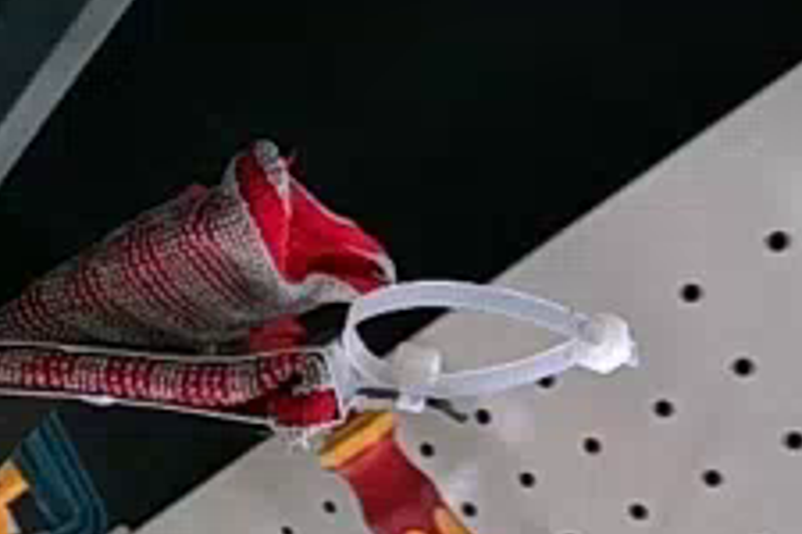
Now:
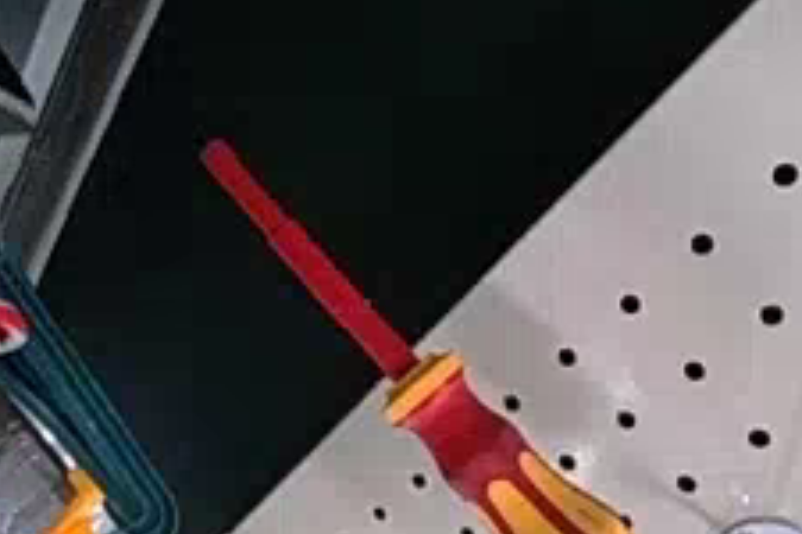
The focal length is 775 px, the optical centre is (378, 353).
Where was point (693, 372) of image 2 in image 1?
[590, 446]
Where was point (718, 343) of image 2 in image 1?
[615, 426]
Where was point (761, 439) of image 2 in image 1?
[639, 513]
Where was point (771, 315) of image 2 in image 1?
[663, 409]
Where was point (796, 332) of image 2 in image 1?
[681, 427]
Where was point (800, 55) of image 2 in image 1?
[717, 196]
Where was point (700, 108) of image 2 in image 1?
[629, 223]
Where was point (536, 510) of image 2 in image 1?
out of view
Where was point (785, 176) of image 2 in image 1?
[691, 294]
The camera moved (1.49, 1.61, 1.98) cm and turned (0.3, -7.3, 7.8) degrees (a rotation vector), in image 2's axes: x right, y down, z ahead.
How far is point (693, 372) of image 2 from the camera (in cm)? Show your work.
Same point in image 1: (590, 446)
Lens distortion: small
Without the rotation = (590, 446) rotated by (-0.3, 7.3, -7.8) degrees = (712, 417)
Shift in y = 417 - 372 = 45 px
Pixels from centre = 417 - 353 = 64 px
Depth = (focal length × move down - pixels from centre × move ahead) / shift = (775 × 1.61 - 64 × 1.98) / 45 = (1247.75 - 126.72) / 45 = 1121.03 / 45 = 24.9 cm
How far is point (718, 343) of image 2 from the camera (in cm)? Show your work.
Same point in image 1: (615, 426)
Lens distortion: small
Without the rotation = (615, 426) rotated by (-0.3, 7.3, -7.8) degrees = (736, 392)
Shift in y = 392 - 343 = 49 px
Pixels from centre = 392 - 353 = 39 px
Depth = (focal length × move down - pixels from centre × move ahead) / shift = (775 × 1.61 - 39 × 1.98) / 49 = (1247.75 - 77.22) / 49 = 1170.53 / 49 = 23.9 cm
